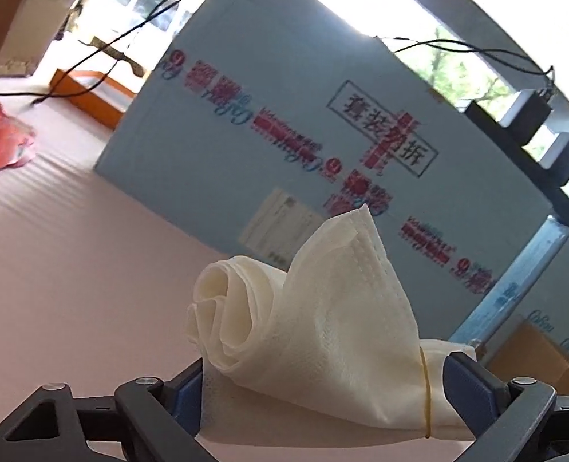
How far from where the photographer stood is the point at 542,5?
2518 mm

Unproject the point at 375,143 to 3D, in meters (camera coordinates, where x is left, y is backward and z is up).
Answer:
(-0.097, -0.451, 0.096)

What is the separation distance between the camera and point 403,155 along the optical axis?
0.456 meters

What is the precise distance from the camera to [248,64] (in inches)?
16.44

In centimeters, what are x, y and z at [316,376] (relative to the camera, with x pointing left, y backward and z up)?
(-1.0, -13.5, -4.8)

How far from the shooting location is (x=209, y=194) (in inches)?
18.00

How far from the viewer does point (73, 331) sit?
231mm

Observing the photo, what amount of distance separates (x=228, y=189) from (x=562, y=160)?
0.429m

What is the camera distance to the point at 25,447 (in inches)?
2.51

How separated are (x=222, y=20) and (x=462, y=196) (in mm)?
335

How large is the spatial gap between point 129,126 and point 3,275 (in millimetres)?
245

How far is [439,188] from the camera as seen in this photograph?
46.8 cm

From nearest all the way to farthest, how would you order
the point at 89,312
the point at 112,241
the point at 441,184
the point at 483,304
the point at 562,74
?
the point at 89,312 → the point at 112,241 → the point at 441,184 → the point at 483,304 → the point at 562,74

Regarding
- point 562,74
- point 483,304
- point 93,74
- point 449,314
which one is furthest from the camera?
point 562,74

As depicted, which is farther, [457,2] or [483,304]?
[457,2]

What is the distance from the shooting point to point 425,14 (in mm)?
3043

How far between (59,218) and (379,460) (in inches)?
12.54

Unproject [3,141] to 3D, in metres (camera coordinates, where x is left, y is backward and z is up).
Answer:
(0.274, -0.343, 0.089)

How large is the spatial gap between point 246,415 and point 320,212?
1.144ft

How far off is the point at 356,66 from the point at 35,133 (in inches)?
14.28

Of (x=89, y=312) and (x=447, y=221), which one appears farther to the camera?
(x=447, y=221)

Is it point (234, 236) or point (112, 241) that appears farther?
point (234, 236)

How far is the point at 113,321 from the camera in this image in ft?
0.869
